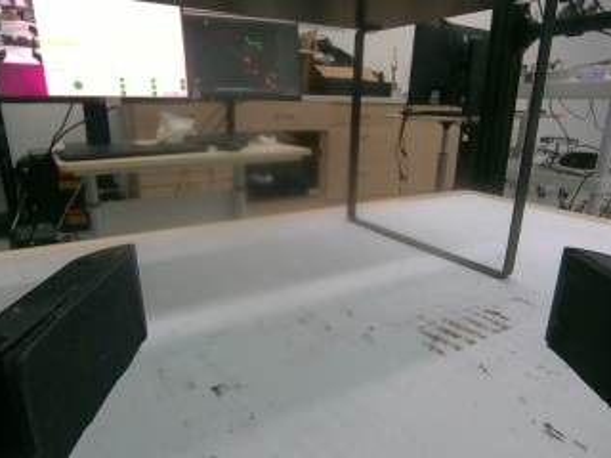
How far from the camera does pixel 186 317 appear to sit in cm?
25.7

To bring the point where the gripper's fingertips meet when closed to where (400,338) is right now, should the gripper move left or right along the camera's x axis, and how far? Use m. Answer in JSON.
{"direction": "right", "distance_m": 0.046}

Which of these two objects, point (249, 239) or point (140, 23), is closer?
point (249, 239)

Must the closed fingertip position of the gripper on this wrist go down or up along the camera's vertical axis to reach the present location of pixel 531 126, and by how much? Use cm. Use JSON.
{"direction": "up", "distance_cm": 7.9}

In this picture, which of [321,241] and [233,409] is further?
[321,241]

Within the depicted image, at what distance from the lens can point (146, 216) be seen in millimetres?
1520

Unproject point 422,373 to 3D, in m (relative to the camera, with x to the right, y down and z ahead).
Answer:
(0.059, 0.073, 0.209)

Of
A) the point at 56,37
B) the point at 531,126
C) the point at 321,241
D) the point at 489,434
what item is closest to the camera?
the point at 489,434

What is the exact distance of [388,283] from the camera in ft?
1.028

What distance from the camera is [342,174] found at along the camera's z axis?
2111 mm

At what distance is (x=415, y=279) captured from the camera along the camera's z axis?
319mm

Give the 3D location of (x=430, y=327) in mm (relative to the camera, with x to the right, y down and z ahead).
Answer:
(76, 60, 251)

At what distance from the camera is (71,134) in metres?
2.556

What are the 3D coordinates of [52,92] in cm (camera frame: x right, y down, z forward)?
(-78.8, -42.5, 127.6)

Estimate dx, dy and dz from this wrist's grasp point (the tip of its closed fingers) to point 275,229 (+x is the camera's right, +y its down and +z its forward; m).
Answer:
(-0.039, -0.007, 0.318)

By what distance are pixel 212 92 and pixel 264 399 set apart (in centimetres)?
157.5

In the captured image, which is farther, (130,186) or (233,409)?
(130,186)

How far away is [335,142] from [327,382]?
1.951 meters

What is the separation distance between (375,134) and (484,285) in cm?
203.0

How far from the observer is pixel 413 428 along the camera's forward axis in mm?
173

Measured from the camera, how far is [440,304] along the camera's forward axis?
281 mm

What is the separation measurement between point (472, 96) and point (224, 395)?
1.913 metres

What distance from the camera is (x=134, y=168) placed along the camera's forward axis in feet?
3.947

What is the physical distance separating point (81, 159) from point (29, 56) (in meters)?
0.372

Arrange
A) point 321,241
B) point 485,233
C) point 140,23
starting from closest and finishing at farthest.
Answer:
1. point 321,241
2. point 485,233
3. point 140,23

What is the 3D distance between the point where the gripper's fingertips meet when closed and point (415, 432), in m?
0.102

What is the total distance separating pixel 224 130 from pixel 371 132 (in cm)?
84.1
